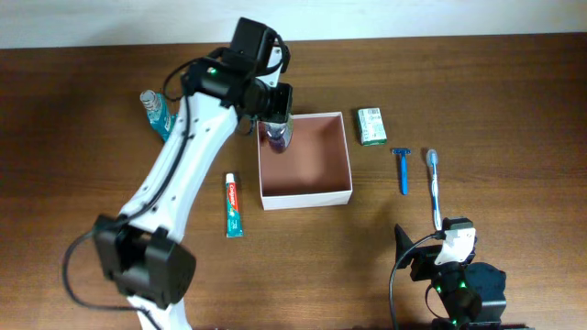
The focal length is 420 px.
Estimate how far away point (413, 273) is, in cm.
73.2
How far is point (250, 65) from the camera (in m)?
0.571
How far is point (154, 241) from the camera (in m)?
0.436
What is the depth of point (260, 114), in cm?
67.9
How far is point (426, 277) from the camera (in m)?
0.740
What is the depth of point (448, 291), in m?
0.687
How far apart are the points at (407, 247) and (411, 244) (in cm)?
1.1
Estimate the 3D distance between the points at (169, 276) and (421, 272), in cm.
45.5
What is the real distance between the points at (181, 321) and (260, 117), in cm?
34.0
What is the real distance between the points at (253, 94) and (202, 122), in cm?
9.4
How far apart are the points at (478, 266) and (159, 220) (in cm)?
45.8
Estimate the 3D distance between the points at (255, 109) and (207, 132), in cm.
16.4
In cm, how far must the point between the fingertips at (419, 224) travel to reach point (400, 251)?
7.2
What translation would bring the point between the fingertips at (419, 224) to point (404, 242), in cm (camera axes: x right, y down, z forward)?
-4.7, 2.2, -7.2
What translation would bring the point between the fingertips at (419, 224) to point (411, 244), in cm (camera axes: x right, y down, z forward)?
-3.8, 2.4, -7.7
